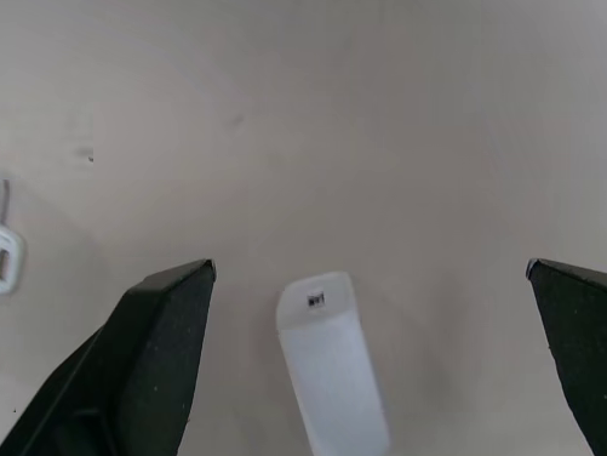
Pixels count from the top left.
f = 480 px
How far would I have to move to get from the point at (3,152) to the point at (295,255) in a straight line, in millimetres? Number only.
92
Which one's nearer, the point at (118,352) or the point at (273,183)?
point at (118,352)
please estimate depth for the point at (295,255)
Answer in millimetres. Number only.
148
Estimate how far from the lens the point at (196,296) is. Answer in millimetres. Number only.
93
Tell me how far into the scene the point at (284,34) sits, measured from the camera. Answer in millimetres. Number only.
143
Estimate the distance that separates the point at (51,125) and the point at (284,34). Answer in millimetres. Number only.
74
